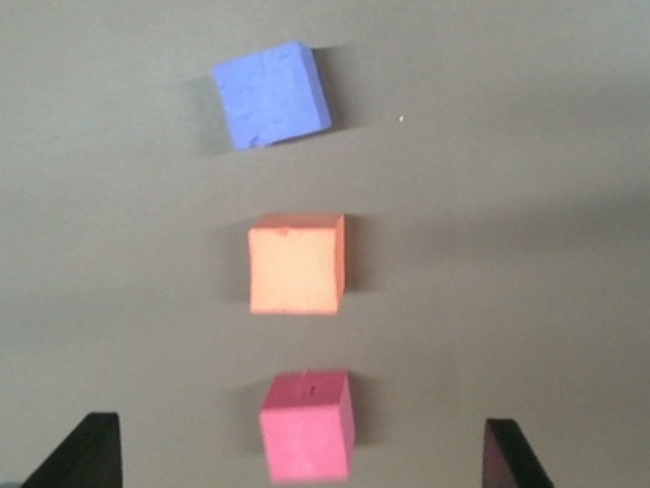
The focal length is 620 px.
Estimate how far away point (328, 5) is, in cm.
44.4
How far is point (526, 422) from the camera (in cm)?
49.6
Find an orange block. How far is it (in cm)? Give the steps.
Pixel: (296, 266)
Opposite edges: (297, 215), (297, 313)
Span in the image = 313 - 215 = 98 px
Real span ~ 7.1 cm
Distance from the camera = focal length * real span / span in the image = 620 * 7.1 / 98 = 44.9 cm
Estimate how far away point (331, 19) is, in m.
0.45
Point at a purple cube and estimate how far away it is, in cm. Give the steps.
Pixel: (272, 96)
Opposite edges: (223, 110), (321, 82)
Span in the image = sqrt((321 - 223)**2 + (110 - 82)**2) = 102 px
Real span ~ 6.8 cm
Distance from the camera = focal length * real span / span in the image = 620 * 6.8 / 102 = 41.3 cm
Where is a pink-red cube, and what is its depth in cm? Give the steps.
Pixel: (305, 426)
Opposite edges: (304, 372), (310, 483)
Span in the image = sqrt((310 - 304)**2 + (483 - 372)**2) = 111 px
Real span ~ 8.4 cm
Distance from the camera = focal length * real span / span in the image = 620 * 8.4 / 111 = 46.9 cm
